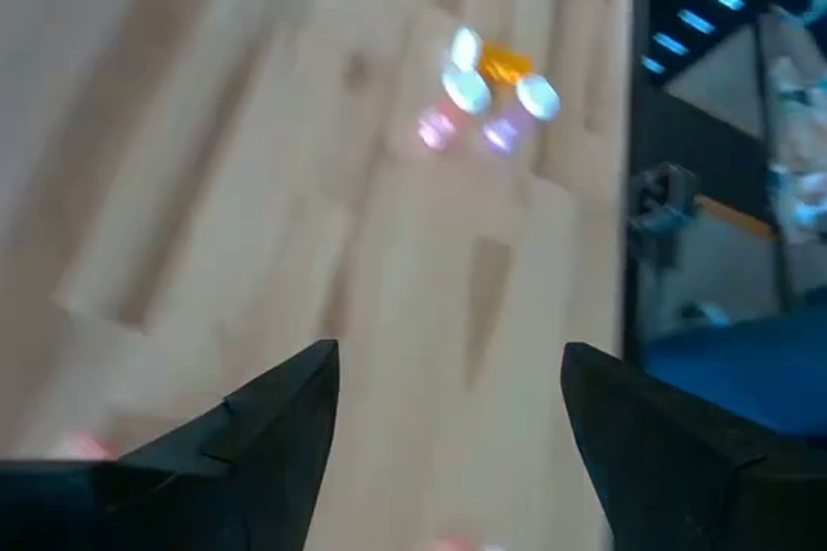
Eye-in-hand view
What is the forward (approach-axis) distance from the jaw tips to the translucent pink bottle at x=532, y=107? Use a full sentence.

Only counting the approach direction, the translucent pink bottle at x=532, y=107 is forward of the fingertip plane by 27.3 centimeters.

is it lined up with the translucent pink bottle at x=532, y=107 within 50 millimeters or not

no

